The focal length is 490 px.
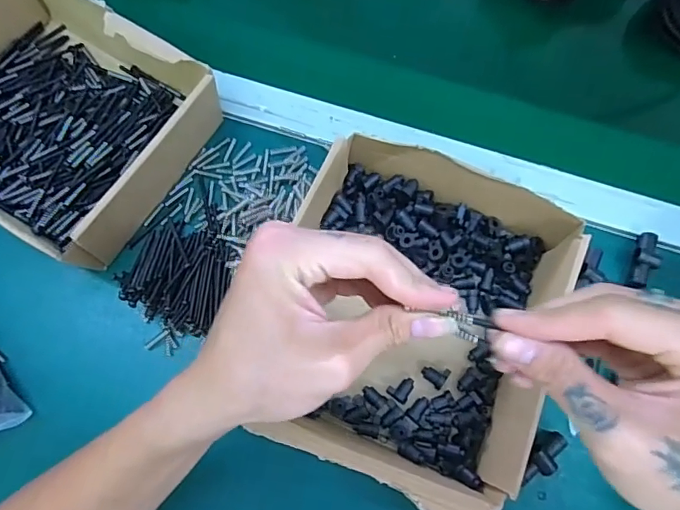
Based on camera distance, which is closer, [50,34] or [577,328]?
[577,328]

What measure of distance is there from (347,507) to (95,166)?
0.346m

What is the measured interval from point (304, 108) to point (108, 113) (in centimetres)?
17.4

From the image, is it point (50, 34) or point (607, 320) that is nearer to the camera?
point (607, 320)

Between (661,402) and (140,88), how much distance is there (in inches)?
17.66

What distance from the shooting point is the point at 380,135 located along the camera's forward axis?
46.6cm

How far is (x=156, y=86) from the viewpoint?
17.69 inches

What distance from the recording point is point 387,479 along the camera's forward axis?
12.72 inches

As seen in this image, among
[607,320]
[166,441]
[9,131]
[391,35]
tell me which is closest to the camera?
[607,320]

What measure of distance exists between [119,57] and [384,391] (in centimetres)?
38.7

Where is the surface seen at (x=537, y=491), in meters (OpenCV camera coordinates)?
(0.152, 0.183, 0.383)

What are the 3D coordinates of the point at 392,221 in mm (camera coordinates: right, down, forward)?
(44, -28, 417)

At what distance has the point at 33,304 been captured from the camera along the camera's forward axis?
1.312 ft

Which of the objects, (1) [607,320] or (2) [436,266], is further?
(2) [436,266]

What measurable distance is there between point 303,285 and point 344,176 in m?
0.232

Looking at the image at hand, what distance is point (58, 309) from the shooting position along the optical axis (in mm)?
405

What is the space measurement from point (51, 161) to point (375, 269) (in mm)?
331

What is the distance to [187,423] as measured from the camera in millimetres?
216

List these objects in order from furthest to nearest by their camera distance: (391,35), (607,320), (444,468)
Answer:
(391,35)
(444,468)
(607,320)

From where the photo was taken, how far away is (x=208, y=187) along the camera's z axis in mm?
432

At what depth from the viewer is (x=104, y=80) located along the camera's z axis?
0.446 metres

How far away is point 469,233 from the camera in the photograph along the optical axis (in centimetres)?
41.6

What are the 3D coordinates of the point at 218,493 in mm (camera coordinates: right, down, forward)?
(-95, 187, 384)
